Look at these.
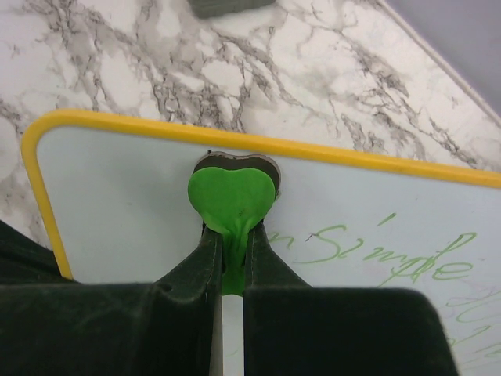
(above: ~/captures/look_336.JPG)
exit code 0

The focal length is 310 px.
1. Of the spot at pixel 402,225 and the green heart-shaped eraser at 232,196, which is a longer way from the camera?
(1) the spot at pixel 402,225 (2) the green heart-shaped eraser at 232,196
1
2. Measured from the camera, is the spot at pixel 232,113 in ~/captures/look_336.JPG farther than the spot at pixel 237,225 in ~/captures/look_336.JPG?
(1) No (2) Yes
2
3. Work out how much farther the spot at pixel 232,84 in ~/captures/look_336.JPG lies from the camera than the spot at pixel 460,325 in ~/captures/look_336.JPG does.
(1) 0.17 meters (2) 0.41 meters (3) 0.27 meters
1
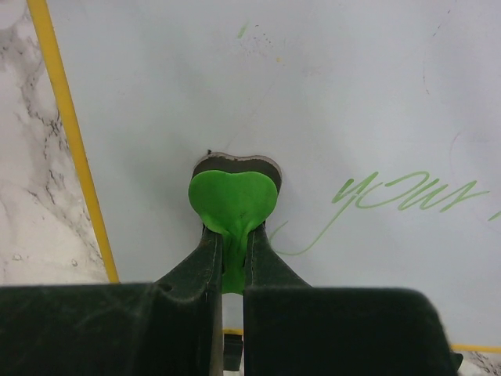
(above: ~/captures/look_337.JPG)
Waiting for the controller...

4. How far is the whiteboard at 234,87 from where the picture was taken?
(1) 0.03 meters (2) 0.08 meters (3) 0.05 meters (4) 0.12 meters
4
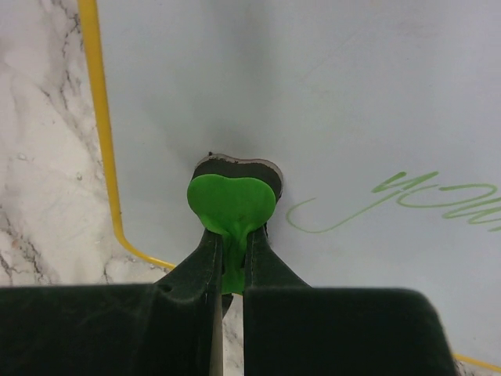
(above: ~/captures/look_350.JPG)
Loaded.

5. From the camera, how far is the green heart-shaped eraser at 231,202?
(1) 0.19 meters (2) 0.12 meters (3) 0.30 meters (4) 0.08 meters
2
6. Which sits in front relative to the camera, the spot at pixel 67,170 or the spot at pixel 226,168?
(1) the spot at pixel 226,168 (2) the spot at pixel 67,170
1
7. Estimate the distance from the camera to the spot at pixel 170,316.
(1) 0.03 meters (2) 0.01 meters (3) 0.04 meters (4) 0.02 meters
3
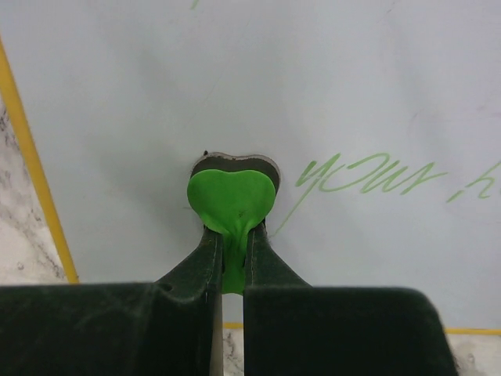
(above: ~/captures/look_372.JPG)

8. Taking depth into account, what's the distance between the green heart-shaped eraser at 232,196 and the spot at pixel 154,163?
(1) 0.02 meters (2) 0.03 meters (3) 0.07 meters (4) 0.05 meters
4
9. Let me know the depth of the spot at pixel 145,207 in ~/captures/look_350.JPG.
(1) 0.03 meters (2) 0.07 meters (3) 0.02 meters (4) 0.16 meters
4
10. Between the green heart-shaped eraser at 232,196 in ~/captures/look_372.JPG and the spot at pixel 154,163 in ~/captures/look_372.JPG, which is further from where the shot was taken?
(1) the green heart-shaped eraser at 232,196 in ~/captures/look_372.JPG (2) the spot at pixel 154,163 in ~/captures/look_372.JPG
2
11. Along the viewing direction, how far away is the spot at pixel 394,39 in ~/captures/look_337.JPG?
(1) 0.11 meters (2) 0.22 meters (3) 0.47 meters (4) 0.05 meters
1
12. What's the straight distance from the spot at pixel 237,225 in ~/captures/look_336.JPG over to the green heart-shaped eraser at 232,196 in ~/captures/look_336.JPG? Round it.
0.01 meters
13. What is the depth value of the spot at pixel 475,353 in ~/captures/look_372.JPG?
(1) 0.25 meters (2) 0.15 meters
1
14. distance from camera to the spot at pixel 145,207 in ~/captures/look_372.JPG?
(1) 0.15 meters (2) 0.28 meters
1
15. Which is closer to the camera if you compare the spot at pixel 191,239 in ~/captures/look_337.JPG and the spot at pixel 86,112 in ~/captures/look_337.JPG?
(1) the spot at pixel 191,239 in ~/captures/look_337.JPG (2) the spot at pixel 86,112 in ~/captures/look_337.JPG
2
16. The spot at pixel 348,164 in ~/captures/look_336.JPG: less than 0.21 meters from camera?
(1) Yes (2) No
1
